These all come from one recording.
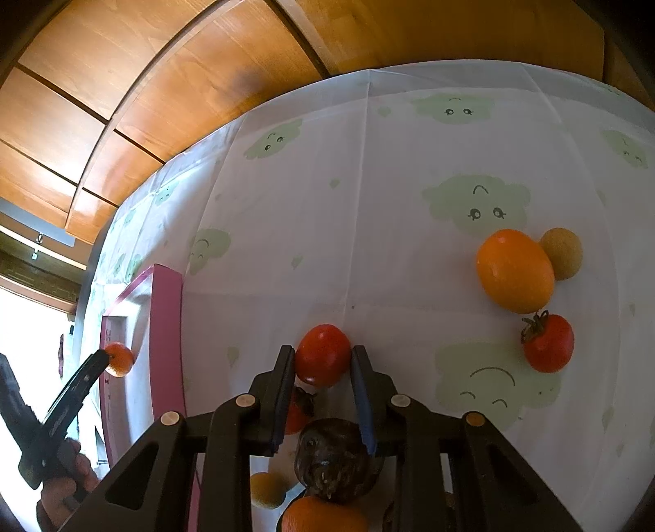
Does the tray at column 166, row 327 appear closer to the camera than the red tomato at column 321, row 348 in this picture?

No

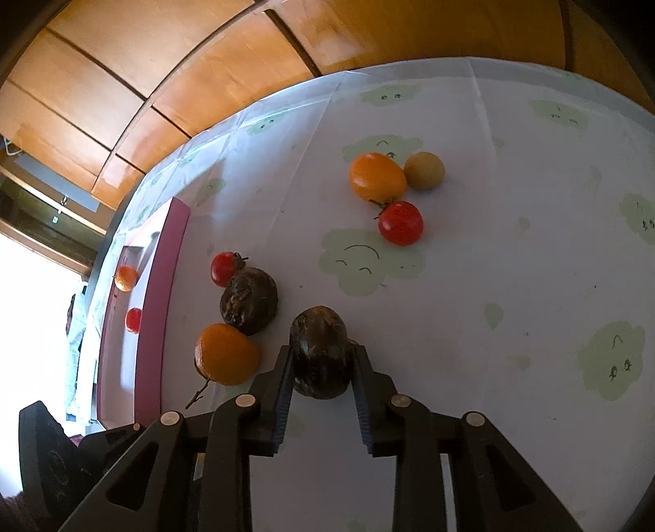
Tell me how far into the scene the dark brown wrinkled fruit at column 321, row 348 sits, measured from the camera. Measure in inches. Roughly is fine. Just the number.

4

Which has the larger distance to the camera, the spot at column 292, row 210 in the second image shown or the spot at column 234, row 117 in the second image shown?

spot at column 234, row 117 in the second image shown

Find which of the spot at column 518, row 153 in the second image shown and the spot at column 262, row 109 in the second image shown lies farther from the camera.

spot at column 262, row 109 in the second image shown

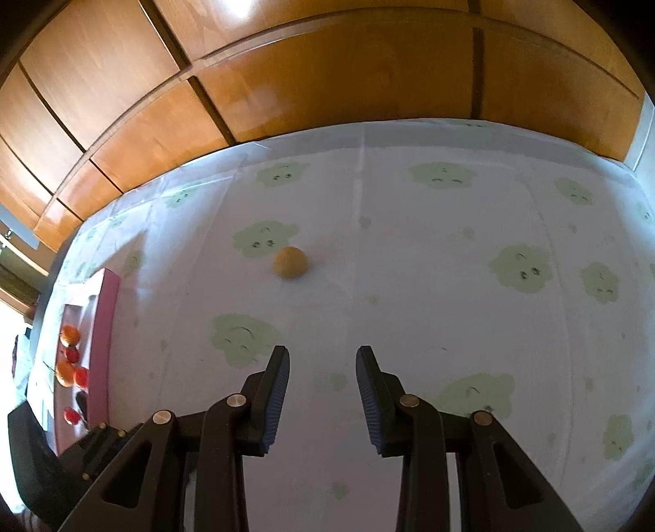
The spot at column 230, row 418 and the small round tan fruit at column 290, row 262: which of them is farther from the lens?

small round tan fruit at column 290, row 262

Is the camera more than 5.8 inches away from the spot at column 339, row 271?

Yes

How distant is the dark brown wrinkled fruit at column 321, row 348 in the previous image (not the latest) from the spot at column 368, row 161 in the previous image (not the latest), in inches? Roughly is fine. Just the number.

4

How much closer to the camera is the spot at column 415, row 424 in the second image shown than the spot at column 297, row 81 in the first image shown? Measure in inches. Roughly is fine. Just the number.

7

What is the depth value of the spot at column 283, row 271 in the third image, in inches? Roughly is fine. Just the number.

8

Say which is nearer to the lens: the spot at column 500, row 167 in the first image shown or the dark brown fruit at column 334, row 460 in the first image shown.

dark brown fruit at column 334, row 460 in the first image shown

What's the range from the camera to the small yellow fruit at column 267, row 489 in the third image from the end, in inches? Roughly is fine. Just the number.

4

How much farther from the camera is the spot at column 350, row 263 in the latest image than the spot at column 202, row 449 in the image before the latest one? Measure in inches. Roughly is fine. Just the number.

5

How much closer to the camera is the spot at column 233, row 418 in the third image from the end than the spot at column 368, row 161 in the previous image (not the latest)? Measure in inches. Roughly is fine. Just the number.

3

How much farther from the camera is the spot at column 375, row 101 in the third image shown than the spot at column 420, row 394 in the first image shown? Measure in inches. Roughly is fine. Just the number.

6

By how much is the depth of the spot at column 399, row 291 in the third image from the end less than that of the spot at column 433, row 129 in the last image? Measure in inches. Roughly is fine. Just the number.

5

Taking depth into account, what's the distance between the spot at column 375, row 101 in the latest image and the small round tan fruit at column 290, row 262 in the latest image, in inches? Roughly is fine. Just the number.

10

